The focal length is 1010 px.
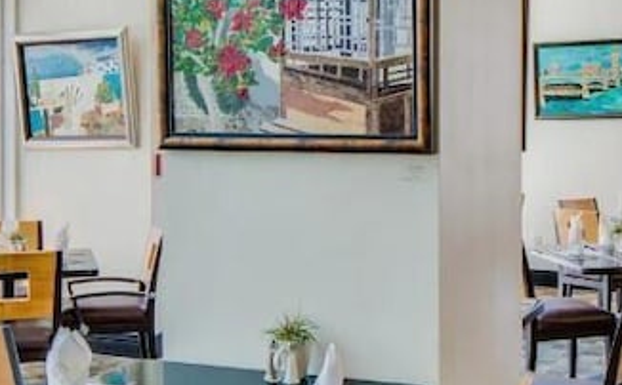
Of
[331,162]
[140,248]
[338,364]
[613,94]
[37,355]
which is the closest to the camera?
[338,364]

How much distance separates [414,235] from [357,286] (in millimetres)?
237

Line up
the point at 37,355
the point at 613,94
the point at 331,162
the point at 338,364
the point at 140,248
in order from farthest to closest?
the point at 613,94 > the point at 140,248 > the point at 37,355 > the point at 331,162 > the point at 338,364

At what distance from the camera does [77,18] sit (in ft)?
23.2

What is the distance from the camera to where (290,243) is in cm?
298

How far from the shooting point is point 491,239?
10.5 feet

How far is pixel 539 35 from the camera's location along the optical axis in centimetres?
909

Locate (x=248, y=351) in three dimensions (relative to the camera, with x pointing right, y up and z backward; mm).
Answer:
(-186, -480, -3040)

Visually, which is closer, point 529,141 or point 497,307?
point 497,307

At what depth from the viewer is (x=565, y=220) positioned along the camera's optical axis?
24.3ft

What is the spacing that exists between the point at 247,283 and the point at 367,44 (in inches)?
31.6

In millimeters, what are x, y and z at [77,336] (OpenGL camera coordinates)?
(-612, -379, -2668)

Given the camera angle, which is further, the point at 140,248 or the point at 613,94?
the point at 613,94

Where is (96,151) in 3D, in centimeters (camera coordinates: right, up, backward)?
(-148, 28, -708)

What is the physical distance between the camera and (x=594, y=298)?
8.26 metres

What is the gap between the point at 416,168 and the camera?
2.76m

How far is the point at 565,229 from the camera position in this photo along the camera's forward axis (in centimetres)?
724

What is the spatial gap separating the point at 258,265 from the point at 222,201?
0.23 meters

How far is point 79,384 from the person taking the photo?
2588 millimetres

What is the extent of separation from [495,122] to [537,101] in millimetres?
6097

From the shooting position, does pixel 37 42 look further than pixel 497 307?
Yes

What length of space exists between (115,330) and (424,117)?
350 centimetres

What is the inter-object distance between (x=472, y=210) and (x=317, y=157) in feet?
1.65
